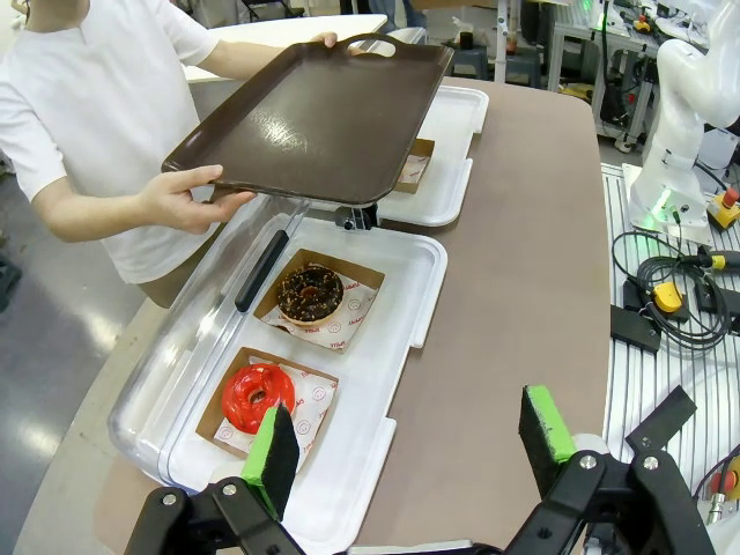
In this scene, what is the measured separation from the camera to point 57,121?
461 mm

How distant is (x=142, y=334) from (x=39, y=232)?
1552 millimetres

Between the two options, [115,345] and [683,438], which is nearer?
[683,438]

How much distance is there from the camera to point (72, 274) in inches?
77.59

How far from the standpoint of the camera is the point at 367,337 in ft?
1.79

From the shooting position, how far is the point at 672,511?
0.213 ft

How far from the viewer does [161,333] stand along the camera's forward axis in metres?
0.39

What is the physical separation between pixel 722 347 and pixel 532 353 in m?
0.48

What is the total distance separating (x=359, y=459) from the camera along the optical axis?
1.474 feet

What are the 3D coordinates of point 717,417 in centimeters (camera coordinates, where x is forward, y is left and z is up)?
(52.7, -61.8, -24.0)

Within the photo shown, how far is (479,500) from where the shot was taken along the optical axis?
1.357 feet

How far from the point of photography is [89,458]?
1.29 metres

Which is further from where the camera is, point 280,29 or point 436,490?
point 280,29

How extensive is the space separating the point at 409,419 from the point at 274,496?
0.40 m

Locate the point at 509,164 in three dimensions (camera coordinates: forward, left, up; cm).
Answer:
(74.2, -26.7, 22.3)

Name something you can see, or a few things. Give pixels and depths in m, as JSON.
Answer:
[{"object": "table", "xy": [526, 231], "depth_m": 0.638}]

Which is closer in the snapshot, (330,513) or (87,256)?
(330,513)

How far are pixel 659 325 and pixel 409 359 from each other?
0.49 m
